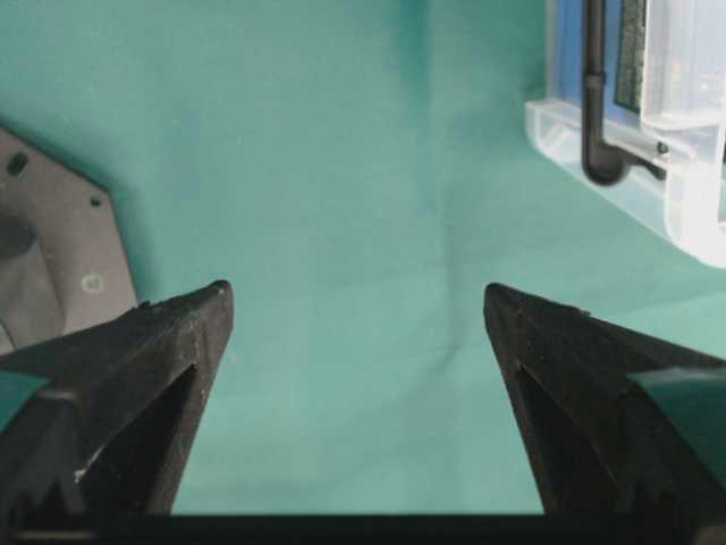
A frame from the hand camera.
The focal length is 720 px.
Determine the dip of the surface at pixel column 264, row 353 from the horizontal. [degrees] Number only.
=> 0
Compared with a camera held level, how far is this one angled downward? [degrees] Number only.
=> 64
